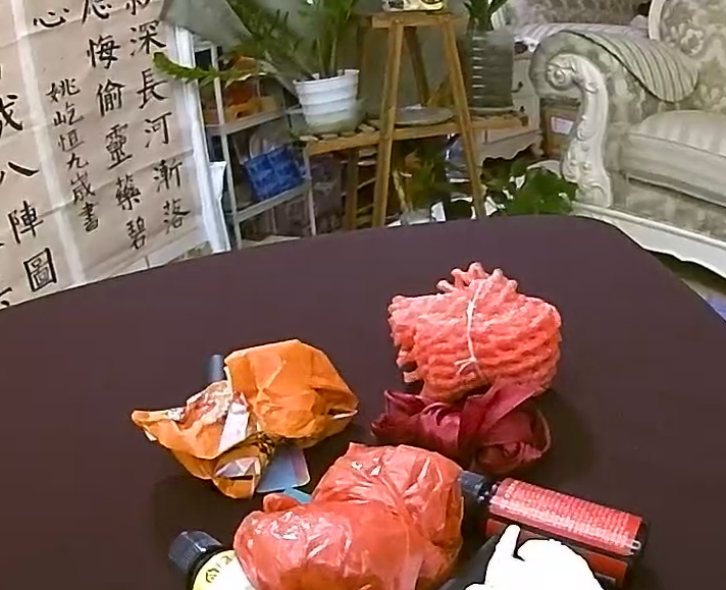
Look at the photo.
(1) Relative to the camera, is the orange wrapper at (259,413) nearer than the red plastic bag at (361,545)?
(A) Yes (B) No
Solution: B
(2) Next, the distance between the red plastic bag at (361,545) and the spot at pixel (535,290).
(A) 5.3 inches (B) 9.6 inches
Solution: B
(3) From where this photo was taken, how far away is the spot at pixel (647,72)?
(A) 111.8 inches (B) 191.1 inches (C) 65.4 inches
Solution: C
